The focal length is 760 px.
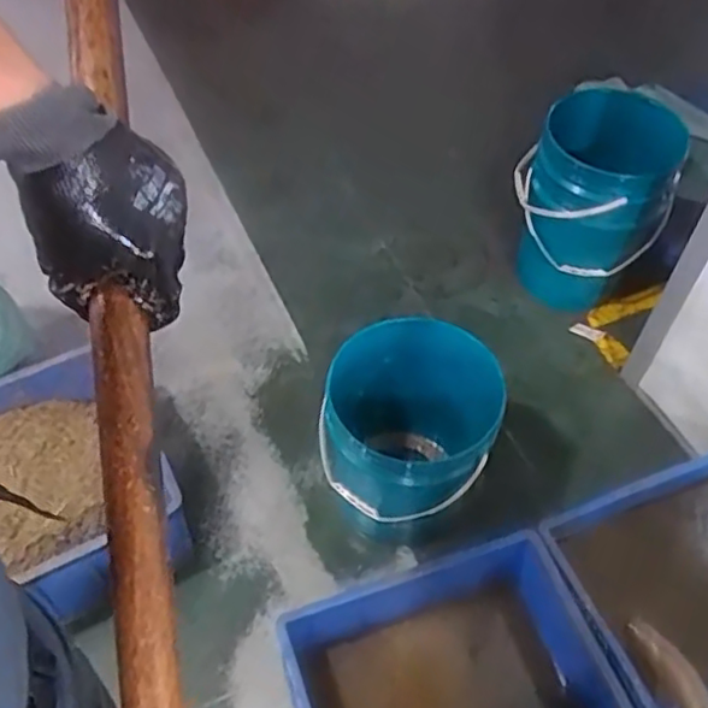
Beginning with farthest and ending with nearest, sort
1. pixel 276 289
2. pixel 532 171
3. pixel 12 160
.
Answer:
pixel 276 289 > pixel 532 171 > pixel 12 160

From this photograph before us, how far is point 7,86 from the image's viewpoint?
39.9 cm

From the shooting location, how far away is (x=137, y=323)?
0.444 m

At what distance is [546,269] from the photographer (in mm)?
1715

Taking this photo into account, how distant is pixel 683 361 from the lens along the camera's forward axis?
158.6cm

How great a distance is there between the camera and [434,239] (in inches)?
75.12

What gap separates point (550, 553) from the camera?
1.315m

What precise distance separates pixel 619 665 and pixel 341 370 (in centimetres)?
68.7

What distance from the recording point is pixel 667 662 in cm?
115.4

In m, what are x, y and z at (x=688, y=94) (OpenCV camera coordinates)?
(0.952, -0.740, 2.159)

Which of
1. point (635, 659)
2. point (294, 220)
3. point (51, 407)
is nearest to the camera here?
point (635, 659)

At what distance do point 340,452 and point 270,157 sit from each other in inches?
46.54

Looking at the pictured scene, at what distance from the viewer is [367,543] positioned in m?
1.482

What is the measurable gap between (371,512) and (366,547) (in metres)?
0.182

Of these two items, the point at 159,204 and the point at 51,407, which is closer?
the point at 159,204

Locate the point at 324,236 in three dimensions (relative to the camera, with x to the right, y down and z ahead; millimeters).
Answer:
(-77, -308, 1985)

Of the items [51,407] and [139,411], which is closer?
[139,411]

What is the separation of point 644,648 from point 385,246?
1099 millimetres

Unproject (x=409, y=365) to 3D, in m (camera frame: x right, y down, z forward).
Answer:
(0.102, 0.021, 1.379)

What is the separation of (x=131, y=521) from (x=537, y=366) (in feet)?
4.917

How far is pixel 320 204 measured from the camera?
204.8 cm

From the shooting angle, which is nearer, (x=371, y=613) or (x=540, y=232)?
(x=371, y=613)

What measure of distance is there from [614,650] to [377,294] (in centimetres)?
99.9
